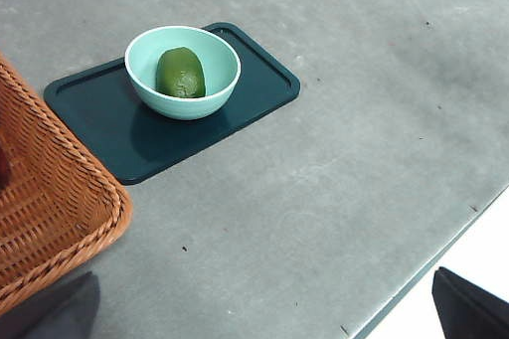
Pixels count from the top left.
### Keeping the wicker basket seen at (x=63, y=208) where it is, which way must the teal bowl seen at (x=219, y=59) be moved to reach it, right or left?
left

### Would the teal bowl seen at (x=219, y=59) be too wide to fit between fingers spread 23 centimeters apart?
no

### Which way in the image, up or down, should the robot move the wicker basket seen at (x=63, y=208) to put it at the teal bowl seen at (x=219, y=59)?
up

